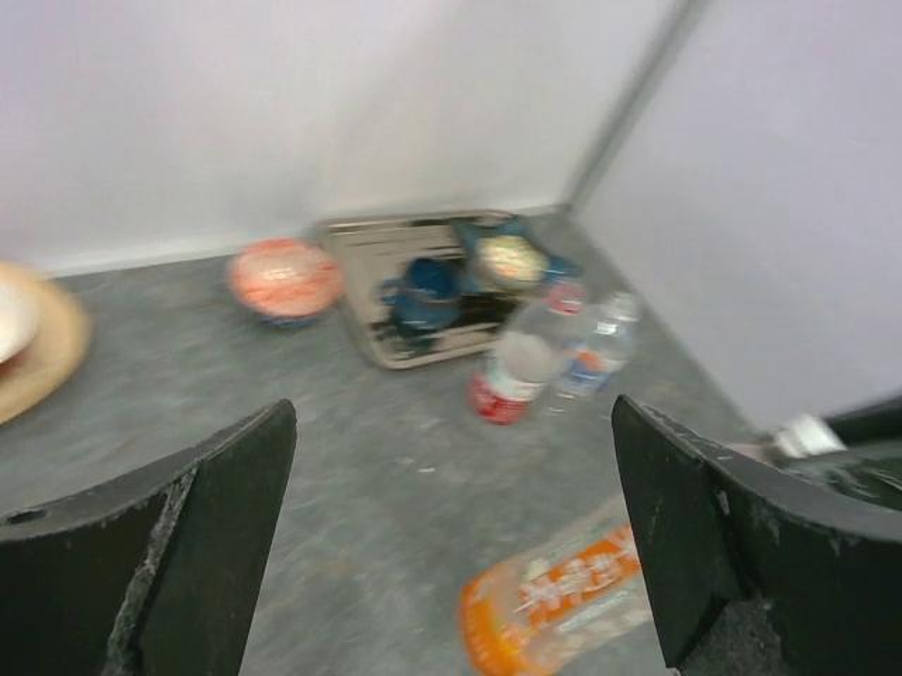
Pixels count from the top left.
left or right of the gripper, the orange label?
Right.
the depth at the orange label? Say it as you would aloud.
Twenty-eight centimetres.
